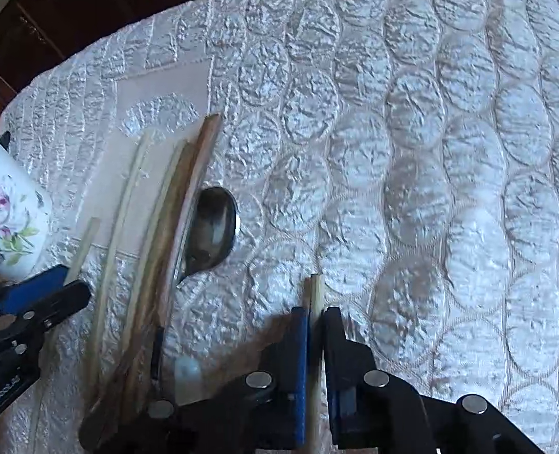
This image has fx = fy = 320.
### Determine whether pixel (87, 61) is located at a distance greater than 10 cm from the camera.
yes

### Work out how far the quilted pale tablecloth at (459, 155) is from the camera's viewpoint. Answer in a sentence.
Relative to the camera, the quilted pale tablecloth at (459, 155) sits at a depth of 12.6 cm.

### The quilted pale tablecloth at (459, 155) and pixel (283, 346): distance? Answer in a sentence.
From the quilted pale tablecloth at (459, 155) to pixel (283, 346) it is 11.3 cm.

### How far is pixel (464, 27) from where the picture was taken? Answer in a sentence.
In this image, the depth of pixel (464, 27) is roughly 12.2 cm.

### What is the Euclidean distance between pixel (464, 27) and pixel (86, 403)? Answer in a sentence.
The real-world distance between pixel (464, 27) and pixel (86, 403) is approximately 30.1 cm.

### quick q: pixel (86, 403) farther from cam than pixel (158, 415)?
yes

